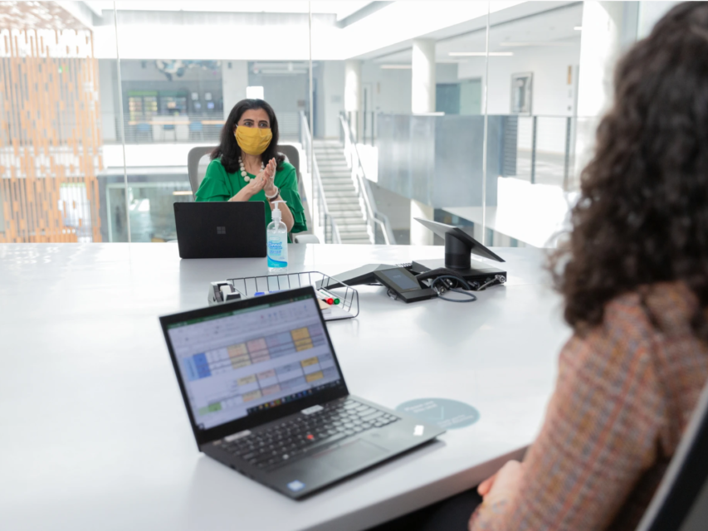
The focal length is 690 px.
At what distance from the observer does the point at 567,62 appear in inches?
241

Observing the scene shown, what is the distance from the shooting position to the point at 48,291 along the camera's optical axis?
2303mm

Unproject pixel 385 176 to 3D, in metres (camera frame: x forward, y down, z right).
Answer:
(6.64, -0.85, 0.30)

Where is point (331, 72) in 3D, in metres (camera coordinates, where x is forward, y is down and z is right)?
(5.96, -1.66, -0.19)

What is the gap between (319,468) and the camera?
42.1 inches

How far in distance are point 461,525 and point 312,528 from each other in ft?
0.89

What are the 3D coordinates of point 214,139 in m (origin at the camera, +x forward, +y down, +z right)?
(5.96, -1.08, -1.20)

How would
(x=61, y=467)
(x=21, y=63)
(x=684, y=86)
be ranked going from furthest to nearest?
(x=21, y=63)
(x=61, y=467)
(x=684, y=86)

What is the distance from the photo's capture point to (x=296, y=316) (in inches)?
50.5

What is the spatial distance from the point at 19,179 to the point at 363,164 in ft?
9.67

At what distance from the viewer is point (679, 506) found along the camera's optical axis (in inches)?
29.2

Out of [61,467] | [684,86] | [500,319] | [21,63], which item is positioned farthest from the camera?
[21,63]

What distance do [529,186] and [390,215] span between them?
133 centimetres

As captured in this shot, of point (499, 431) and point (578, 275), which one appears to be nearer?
point (578, 275)

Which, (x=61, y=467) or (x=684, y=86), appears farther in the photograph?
(x=61, y=467)

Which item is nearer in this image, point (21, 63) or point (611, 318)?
point (611, 318)

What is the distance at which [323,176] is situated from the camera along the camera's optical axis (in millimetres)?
6318

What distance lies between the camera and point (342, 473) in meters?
1.05

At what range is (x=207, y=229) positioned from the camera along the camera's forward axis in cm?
271

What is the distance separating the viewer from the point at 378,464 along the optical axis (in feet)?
3.60

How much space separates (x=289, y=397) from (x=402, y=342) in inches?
21.1

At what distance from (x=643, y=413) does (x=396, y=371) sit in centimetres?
83

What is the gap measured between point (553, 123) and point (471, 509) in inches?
226
